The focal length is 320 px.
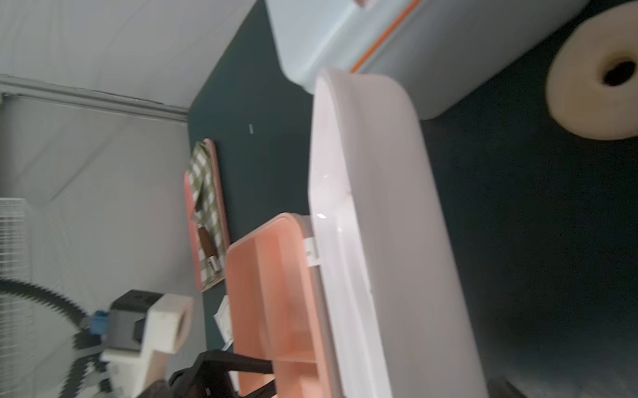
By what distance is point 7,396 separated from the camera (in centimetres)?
55.4

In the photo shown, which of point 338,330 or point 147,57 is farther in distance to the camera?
point 147,57

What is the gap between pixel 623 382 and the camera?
190 millimetres

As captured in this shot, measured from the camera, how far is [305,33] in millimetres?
198

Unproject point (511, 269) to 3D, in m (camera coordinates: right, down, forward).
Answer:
(0.151, 0.052, 0.244)

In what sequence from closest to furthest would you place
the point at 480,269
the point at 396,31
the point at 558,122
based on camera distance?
1. the point at 396,31
2. the point at 558,122
3. the point at 480,269

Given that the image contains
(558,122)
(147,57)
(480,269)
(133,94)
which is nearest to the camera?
(558,122)

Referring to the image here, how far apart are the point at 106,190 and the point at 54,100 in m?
0.202

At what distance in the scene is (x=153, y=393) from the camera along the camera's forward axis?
88 mm

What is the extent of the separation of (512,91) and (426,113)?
6.6cm

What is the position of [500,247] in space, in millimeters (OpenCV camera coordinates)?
(146, 37, 252)

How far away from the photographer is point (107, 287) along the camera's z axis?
71.1 centimetres

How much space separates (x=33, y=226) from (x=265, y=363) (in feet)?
2.178

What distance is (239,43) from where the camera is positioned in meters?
0.651

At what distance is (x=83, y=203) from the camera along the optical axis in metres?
0.720

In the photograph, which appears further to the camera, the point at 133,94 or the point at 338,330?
the point at 133,94

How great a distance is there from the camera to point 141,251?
2.505 ft

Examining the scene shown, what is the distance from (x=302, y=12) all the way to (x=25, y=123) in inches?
30.93

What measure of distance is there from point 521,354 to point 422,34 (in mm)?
227

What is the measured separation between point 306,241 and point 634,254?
8.17 inches

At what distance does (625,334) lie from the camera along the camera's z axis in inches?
7.54

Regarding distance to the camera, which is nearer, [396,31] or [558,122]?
[396,31]

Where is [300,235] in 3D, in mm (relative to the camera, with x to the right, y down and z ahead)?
(-13, 26, 235)
